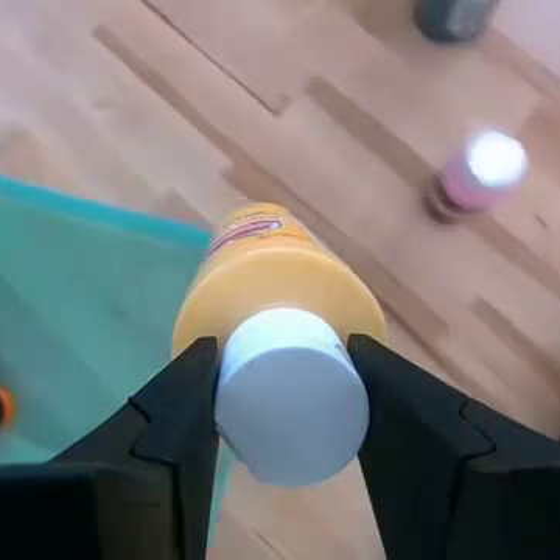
### camera to the pink white-capped bottle at (484, 171) distance pls
I need it in inches.
9.4 in

### camera to the white cap at (290, 388) distance pls
I need it in inches.
3.4 in

### camera to the yellow-orange bottle at (280, 301) distance pls
I need it in inches.
4.3 in

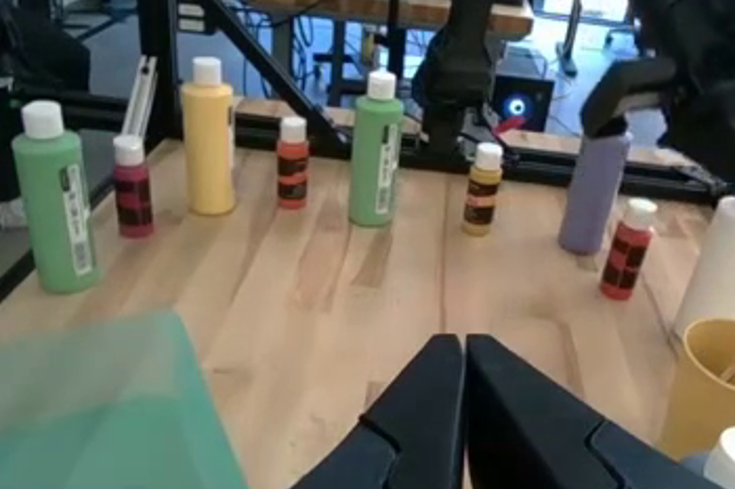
### camera to the yellow cup distance pls
I need it in inches.
17.0 in

### camera to the lavender bottle at (586, 187) distance pls
I need it in inches.
28.0 in

### camera to the green bottle at (49, 160) distance pls
I need it in inches.
21.1 in

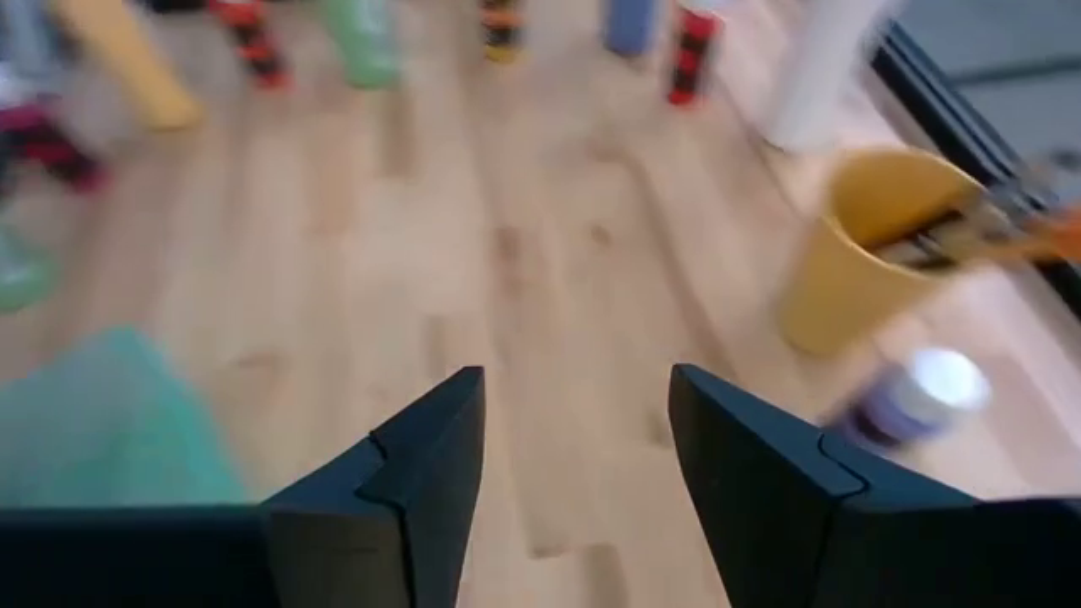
### camera to the white cap at (939, 389) distance pls
I need it in inches.
8.5 in

